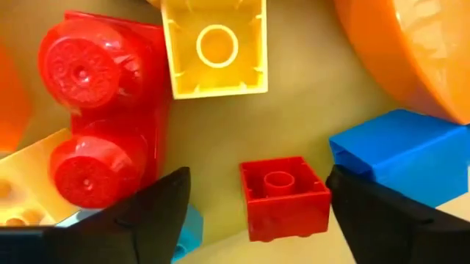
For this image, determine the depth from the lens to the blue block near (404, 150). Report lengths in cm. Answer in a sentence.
It's about 8.3 centimeters away.
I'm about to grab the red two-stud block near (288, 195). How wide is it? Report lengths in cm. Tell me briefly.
Probably around 3.0 centimeters.
